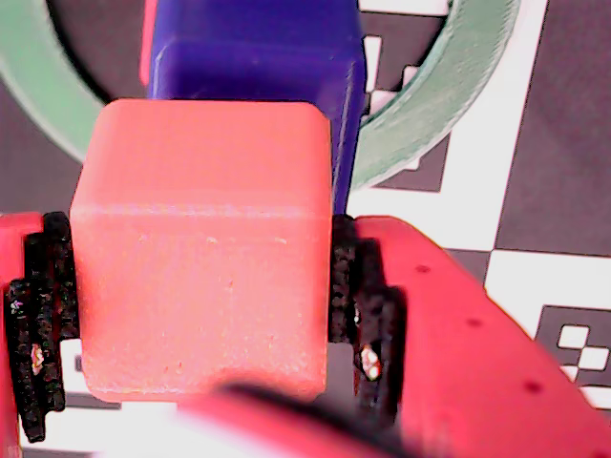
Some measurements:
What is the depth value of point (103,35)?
Roughly 0.119 m
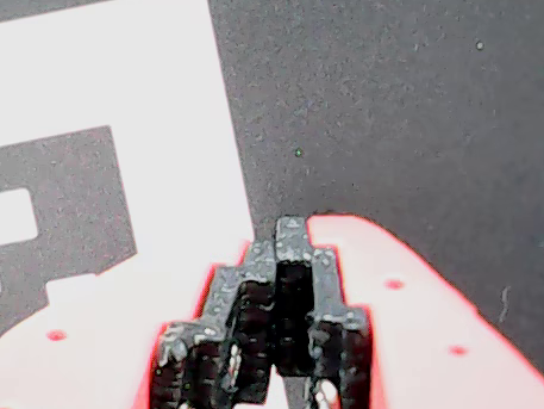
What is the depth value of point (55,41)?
Roughly 0.091 m
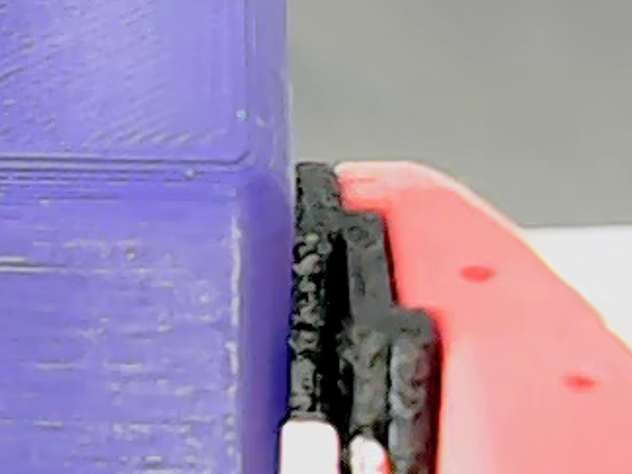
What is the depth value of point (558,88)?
Roughly 0.192 m
